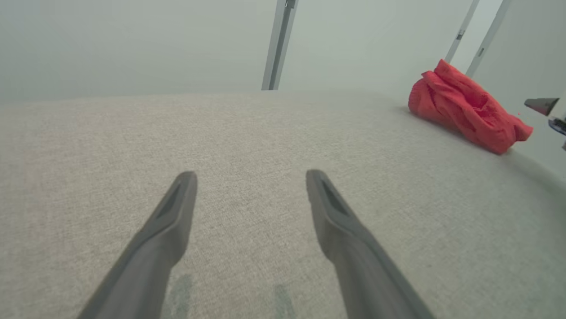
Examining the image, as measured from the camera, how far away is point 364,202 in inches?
8.27

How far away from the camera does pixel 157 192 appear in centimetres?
16.6

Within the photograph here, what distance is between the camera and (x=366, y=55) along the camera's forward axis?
3.243ft

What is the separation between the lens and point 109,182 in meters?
0.163

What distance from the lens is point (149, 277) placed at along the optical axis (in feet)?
0.202

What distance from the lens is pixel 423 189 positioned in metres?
0.248

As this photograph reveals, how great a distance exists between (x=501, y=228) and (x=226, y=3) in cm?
62.8

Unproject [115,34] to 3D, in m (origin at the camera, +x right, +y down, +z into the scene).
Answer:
(-0.326, -0.245, 0.506)

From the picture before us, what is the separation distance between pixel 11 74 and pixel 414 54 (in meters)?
1.268

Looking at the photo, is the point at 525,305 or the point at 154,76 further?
the point at 154,76

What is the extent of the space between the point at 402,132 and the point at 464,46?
48.87 inches

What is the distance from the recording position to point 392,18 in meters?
0.958

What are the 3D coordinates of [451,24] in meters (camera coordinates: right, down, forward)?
(0.699, -0.560, 1.193)

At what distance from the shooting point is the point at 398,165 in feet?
0.904

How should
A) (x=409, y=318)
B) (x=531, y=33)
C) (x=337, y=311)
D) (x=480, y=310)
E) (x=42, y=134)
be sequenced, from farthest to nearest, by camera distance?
(x=531, y=33)
(x=42, y=134)
(x=480, y=310)
(x=337, y=311)
(x=409, y=318)

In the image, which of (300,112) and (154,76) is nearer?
(300,112)

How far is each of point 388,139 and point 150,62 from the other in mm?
508
